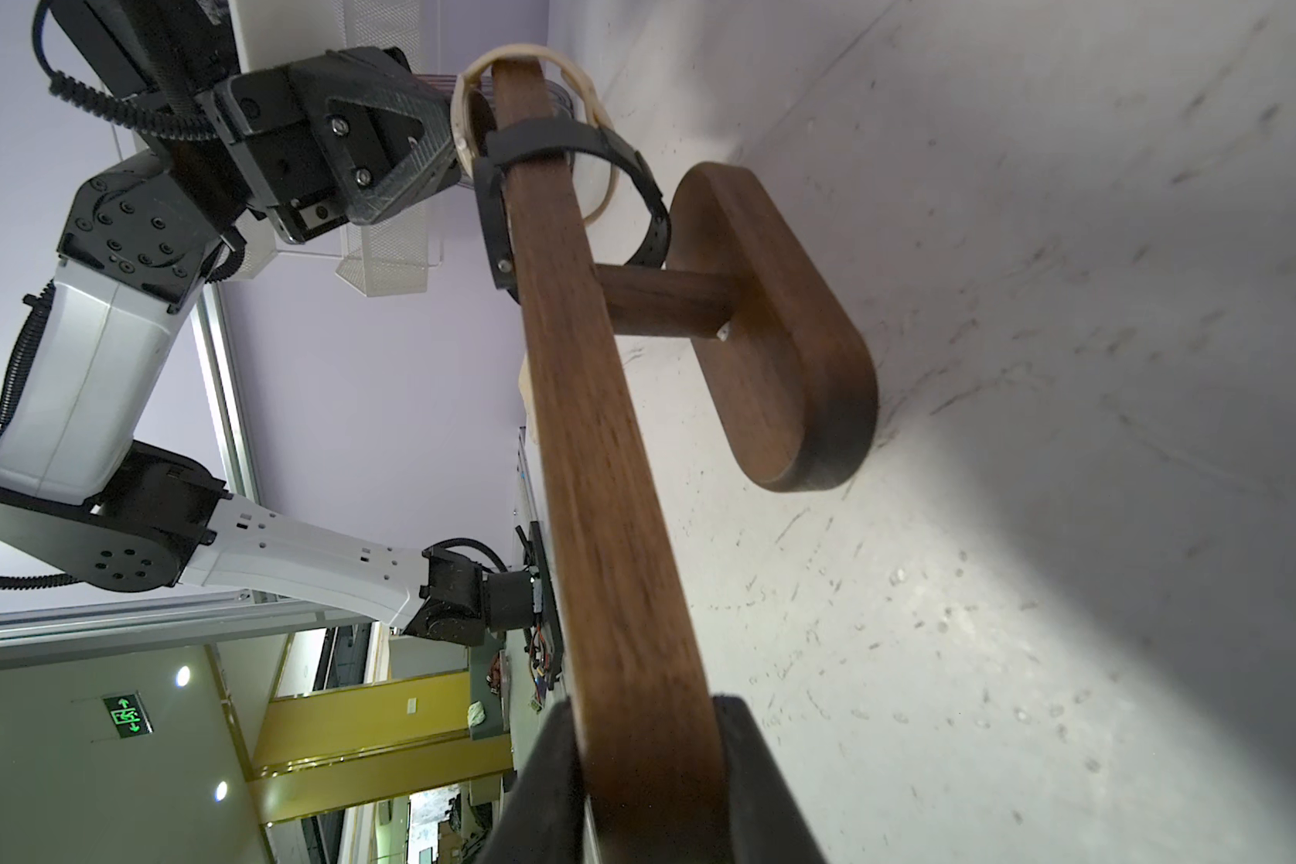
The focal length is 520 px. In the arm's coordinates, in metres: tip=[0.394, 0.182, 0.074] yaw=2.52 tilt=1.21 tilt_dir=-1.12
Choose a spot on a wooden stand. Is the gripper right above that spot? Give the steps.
Wooden stand: at (790, 373)
Where the gripper would land: (926, 665)
Gap right in the picture ≈ -0.024 m
Gap up in the picture ≈ 0.065 m
Picture right, in the arm's axes = (cos(yaw), sin(yaw)) = (cos(2.52), sin(2.52)) = (-0.813, 0.582)
Picture up, in the arm's axes = (-sin(yaw), cos(yaw)) = (-0.582, -0.813)
Move = gap right * picture right + gap up * picture up = -0.024 * (-0.813, 0.582) + 0.065 * (-0.582, -0.813) = (-0.018, -0.067) m
Goal = tip + move = (0.394, 0.182) + (-0.018, -0.067) = (0.376, 0.115) m
Distance to move = sqrt((-0.018)^2 + (-0.067)^2) = 0.069 m
Lined up (within 0.02 m)? 0.069 >= 0.02, so no
